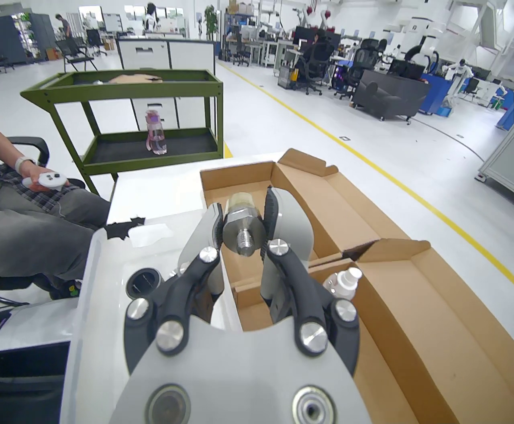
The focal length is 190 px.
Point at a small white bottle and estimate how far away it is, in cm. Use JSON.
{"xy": [343, 282], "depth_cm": 24.9}
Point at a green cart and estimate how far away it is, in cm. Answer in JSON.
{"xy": [121, 86], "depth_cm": 69.1}
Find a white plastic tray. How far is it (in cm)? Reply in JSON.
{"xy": [85, 280], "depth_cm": 26.1}
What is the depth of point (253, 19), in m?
4.937
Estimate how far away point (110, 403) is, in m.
0.232
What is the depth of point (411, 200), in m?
1.550
